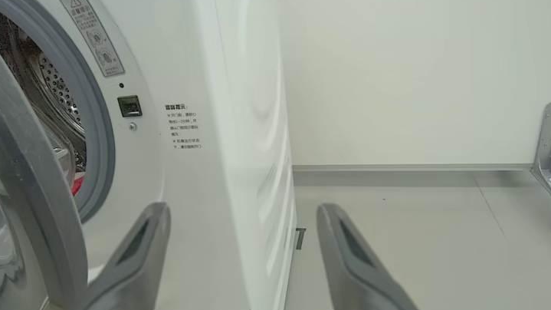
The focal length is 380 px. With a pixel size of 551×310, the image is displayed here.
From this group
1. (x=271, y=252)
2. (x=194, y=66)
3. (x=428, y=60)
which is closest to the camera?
(x=194, y=66)

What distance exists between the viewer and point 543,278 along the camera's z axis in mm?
666

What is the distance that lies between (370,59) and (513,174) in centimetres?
48.6

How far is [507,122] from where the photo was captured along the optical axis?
0.84 meters

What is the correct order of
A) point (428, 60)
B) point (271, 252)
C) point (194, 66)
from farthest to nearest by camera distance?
point (428, 60)
point (271, 252)
point (194, 66)

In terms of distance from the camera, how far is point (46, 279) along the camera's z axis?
24.8 centimetres

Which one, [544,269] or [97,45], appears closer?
[97,45]

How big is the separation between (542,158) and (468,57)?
282mm

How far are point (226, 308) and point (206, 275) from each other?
5.3 centimetres

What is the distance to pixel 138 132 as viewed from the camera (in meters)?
0.36

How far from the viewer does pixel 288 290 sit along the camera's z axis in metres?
0.69

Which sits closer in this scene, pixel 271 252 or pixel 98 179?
pixel 98 179

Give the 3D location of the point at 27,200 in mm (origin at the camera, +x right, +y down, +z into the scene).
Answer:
(-151, 26, 210)

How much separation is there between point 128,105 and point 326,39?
567 millimetres

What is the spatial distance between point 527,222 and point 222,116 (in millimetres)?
751

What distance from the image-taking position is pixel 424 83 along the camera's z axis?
84.0cm

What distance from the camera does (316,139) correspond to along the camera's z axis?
3.047 feet

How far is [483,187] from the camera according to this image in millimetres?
963

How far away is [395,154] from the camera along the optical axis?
0.92 meters

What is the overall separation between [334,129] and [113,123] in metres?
0.62

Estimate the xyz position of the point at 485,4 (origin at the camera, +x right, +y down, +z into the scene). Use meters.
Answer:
(0.375, -0.267, 0.764)

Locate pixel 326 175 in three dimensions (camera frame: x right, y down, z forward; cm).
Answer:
(12.9, 5.5, 102.2)
